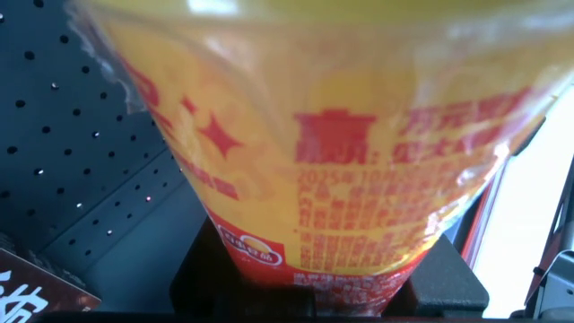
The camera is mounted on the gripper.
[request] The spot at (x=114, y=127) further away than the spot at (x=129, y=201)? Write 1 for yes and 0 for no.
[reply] 0
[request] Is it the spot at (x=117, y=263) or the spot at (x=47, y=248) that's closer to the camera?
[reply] the spot at (x=47, y=248)
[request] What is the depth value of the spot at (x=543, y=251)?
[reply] 41.3 cm
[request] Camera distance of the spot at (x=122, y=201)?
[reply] 29.9 cm
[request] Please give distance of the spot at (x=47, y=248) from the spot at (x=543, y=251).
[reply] 60.1 cm
